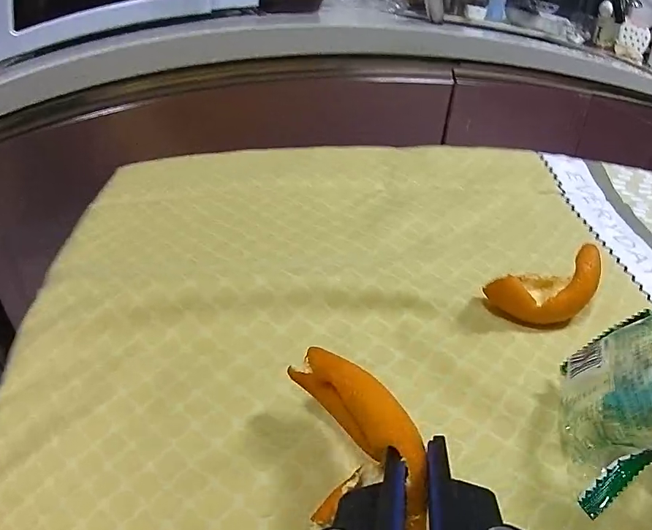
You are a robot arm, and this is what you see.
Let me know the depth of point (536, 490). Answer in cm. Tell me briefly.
13.2cm or so.
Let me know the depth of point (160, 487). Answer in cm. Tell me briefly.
13.4cm or so.
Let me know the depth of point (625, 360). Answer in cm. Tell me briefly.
12.7cm or so.
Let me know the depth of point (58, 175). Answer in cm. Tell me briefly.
49.2cm or so.
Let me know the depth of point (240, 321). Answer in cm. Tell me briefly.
20.0cm or so.
